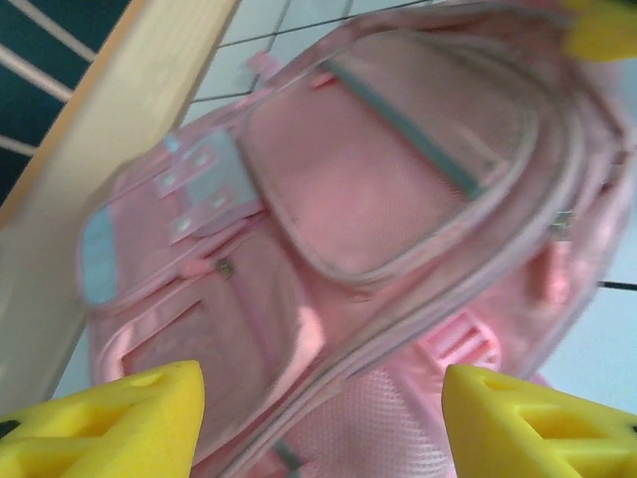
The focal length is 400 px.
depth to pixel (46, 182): 40.3 cm
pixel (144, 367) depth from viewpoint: 26.4 cm
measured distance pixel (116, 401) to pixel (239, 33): 58.0 cm
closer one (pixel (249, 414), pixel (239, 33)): Pixel (249, 414)
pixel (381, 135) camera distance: 24.6 cm
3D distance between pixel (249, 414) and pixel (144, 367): 9.7 cm
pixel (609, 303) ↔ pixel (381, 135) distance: 16.7 cm
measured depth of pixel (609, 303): 22.9 cm
